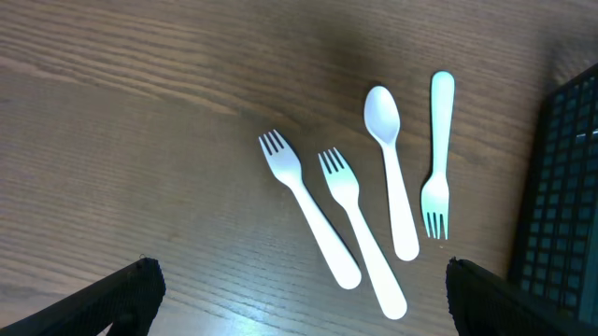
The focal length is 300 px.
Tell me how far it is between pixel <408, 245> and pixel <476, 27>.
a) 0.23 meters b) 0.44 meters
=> a
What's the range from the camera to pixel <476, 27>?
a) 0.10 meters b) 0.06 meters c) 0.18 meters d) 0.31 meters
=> d
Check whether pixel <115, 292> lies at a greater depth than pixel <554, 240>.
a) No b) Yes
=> a
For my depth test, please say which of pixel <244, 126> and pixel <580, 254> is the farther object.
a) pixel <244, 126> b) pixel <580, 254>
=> a
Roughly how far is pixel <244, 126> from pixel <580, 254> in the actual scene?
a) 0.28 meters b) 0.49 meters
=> a
